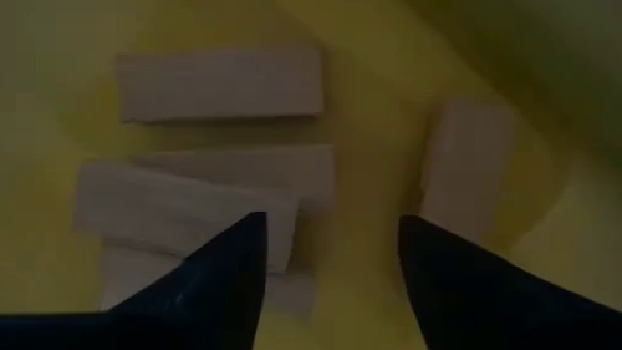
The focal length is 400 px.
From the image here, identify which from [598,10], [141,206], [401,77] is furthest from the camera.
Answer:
[401,77]

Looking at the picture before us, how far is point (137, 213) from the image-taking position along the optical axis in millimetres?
134

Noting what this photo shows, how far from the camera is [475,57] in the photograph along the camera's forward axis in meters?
0.149

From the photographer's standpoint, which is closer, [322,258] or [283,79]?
[283,79]

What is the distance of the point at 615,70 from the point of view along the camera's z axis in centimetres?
10.8

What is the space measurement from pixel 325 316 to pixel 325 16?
119 mm

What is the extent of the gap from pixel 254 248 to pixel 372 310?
9.4cm

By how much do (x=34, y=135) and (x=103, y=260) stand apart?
6.8cm

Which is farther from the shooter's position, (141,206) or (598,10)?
(141,206)

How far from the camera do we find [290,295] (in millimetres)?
138

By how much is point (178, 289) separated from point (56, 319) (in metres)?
0.030

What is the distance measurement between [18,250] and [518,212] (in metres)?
0.205

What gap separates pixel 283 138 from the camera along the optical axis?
0.160 meters

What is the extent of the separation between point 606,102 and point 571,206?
0.051 m

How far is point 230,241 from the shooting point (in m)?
0.086

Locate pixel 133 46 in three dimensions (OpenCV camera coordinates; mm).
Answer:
(-71, -52, 158)

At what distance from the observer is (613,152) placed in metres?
0.135

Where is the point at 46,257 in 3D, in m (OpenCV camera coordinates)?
(-0.112, 0.035, 0.167)

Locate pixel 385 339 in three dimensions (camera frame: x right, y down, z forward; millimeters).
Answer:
(30, 66, 165)

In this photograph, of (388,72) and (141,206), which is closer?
(141,206)

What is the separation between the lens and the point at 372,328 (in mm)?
165

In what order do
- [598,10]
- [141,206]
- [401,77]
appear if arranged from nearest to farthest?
1. [598,10]
2. [141,206]
3. [401,77]

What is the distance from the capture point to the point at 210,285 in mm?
66
